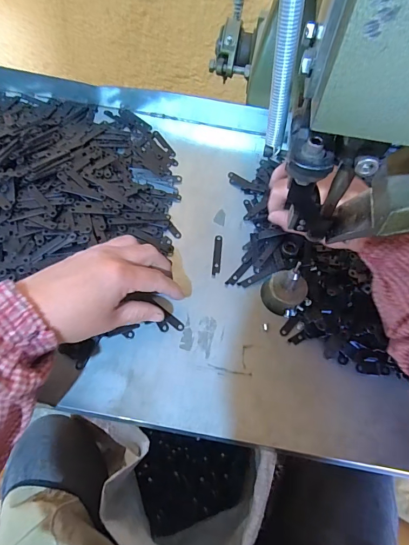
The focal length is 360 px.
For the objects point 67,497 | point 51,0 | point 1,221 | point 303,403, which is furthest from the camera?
point 51,0

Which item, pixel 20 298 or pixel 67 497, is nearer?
pixel 20 298

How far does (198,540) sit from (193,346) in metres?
0.43

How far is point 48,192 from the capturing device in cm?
41.1

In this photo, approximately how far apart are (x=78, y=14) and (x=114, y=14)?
0.421ft

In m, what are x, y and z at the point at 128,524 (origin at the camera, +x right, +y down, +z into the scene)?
(-0.099, 0.328, 0.473)

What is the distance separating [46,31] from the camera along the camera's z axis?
1208 millimetres

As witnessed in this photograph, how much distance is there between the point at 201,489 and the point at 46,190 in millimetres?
579

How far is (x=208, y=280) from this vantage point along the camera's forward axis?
39.3cm

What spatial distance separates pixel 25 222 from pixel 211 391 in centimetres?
26.6

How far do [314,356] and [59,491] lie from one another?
1.347 feet

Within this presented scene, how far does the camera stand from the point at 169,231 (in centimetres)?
42.0

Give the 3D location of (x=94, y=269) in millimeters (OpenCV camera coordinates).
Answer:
(-83, -2, 278)

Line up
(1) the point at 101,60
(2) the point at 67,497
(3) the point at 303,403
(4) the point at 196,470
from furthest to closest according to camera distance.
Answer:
1. (1) the point at 101,60
2. (4) the point at 196,470
3. (2) the point at 67,497
4. (3) the point at 303,403

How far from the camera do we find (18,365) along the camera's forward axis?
0.814ft

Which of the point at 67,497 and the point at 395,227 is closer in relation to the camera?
the point at 395,227

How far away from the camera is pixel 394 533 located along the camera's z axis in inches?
18.12

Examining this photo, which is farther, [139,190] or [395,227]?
[139,190]

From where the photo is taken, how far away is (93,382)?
13.10 inches

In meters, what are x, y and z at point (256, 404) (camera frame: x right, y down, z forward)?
(0.047, 0.120, 0.328)

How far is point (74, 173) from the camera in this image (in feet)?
1.39

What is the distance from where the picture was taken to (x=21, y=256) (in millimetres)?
384

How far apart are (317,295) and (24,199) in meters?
0.34
